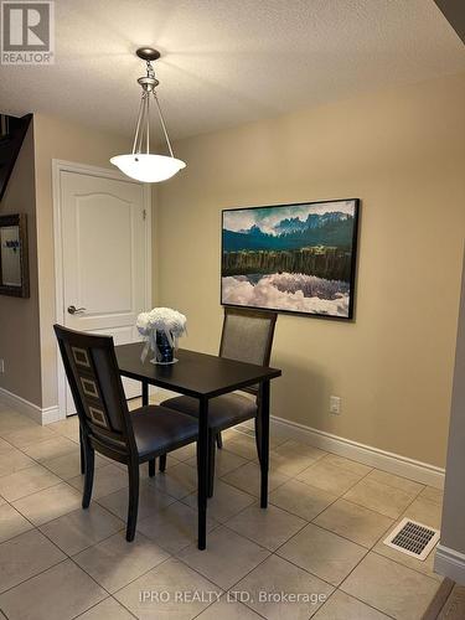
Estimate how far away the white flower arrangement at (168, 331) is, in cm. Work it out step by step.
Edges: (161, 307), (161, 363)
Real span ≈ 32.2 cm
Apparent span = 363 - 307 = 56 px
Focal length ≈ 420 px
Distance from the camera = focal length × real span / apparent span = 420 × 32.2 / 56 = 241.5 cm
